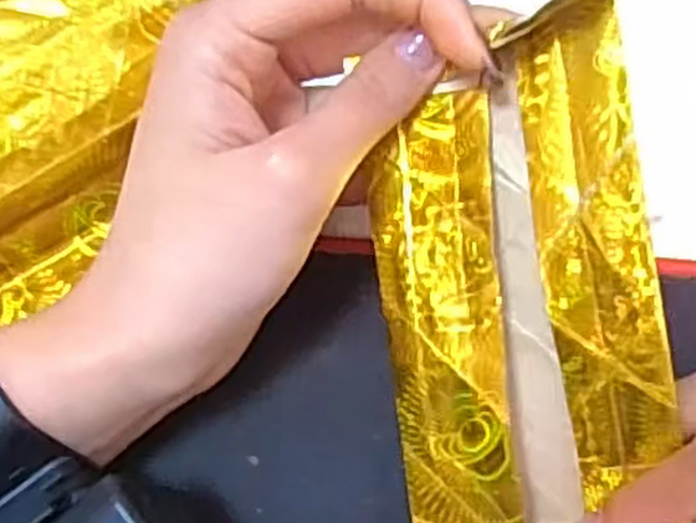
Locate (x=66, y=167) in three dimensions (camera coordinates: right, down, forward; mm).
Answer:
(-78, -26, 244)

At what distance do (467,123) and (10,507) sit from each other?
0.15 metres

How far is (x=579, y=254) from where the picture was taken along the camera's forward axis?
210 mm

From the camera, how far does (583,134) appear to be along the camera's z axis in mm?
206

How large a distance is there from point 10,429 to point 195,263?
0.204 ft

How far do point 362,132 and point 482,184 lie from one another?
0.03 m

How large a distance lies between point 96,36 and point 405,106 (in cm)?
8.7

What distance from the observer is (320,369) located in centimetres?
26.3

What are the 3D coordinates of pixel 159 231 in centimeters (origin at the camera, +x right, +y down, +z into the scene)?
(-4.5, -0.7, 21.0)

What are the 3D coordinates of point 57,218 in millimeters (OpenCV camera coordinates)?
(-83, -12, 252)

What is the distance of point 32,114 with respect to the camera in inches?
9.34

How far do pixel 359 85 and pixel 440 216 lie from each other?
39 millimetres

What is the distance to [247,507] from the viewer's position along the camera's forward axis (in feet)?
0.83

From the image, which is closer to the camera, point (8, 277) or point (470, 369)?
point (470, 369)

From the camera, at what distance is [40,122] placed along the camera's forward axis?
0.779 feet

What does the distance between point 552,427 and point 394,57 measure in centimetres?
10.4

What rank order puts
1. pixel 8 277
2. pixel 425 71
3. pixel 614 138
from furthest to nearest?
pixel 8 277 → pixel 425 71 → pixel 614 138

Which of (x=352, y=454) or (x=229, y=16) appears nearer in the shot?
(x=229, y=16)

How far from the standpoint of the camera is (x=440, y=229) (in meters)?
0.23

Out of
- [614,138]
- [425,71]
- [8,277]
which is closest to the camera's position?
[614,138]

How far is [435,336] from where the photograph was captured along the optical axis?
227 mm

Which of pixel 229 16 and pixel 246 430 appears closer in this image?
pixel 229 16

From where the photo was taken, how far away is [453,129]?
22.8 centimetres
